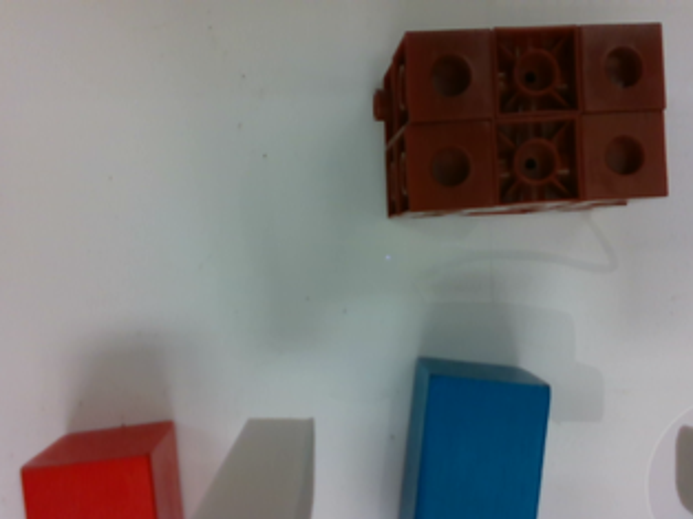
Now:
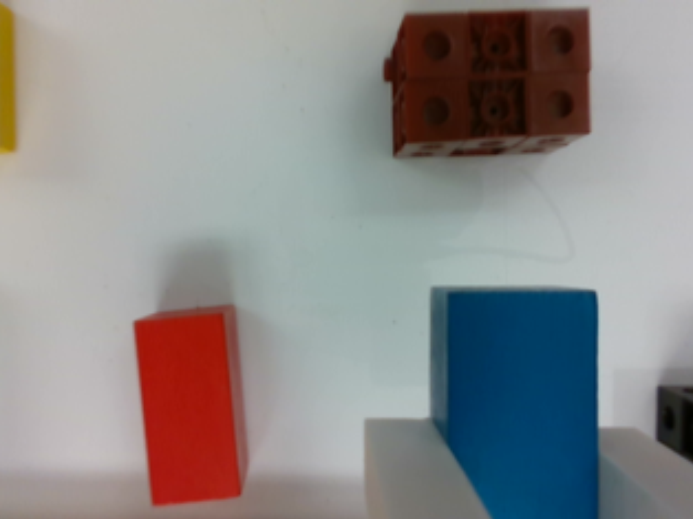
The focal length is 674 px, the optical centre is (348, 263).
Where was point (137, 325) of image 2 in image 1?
[26, 474]
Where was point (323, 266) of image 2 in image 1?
[294, 365]
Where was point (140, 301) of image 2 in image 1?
[41, 420]
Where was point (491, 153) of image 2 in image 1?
[520, 212]
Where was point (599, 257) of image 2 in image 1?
[659, 347]
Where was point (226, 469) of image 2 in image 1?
out of view
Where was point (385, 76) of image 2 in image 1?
[375, 113]
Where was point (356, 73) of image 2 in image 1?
[336, 108]
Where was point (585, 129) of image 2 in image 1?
[662, 191]
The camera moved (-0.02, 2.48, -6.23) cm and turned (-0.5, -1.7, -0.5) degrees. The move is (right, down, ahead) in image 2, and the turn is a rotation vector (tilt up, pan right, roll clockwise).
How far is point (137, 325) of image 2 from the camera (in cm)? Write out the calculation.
Same point in image 1: (26, 474)
Lens distortion: small
Without the rotation = (26, 474) rotated by (0.5, 1.7, 0.5) degrees = (49, 462)
Shift in y = 462 - 325 = 137 px
Pixels from centre = 462 - 263 = 199 px
Depth = (focal length * move down - pixels from centre * move ahead) / shift = (674 * 2.48 - 199 * (-6.23)) / 137 = (1671.52 - (-1239.77)) / 137 = 2911.29 / 137 = 21.3 cm
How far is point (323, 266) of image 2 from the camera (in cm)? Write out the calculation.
Same point in image 1: (294, 365)
Lens distortion: small
Without the rotation = (294, 365) rotated by (0.5, 1.7, 0.5) degrees = (313, 358)
Shift in y = 358 - 266 = 92 px
Pixels from centre = 358 - 263 = 95 px
Depth = (focal length * move down - pixels from centre * move ahead) / shift = (674 * 2.48 - 95 * (-6.23)) / 92 = (1671.52 - (-591.85)) / 92 = 2263.37 / 92 = 24.6 cm
